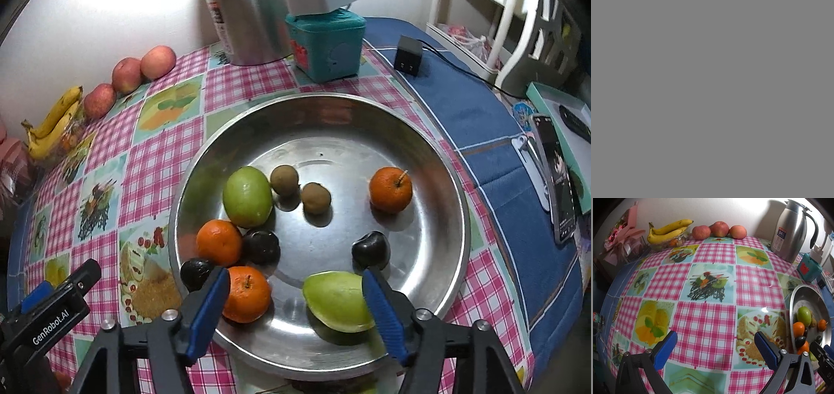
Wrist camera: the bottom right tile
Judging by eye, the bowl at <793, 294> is 14.5 centimeters from the camera.
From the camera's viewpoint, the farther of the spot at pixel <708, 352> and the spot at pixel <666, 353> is the spot at pixel <708, 352>.
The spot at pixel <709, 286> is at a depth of 19.9 centimeters.
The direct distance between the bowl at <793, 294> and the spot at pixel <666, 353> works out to 23.9 centimeters.
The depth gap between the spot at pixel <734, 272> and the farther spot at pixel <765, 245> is 7.4 centimeters.
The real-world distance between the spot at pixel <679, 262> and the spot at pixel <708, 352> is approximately 25.3 centimeters.
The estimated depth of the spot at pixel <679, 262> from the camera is 24.6 centimeters.
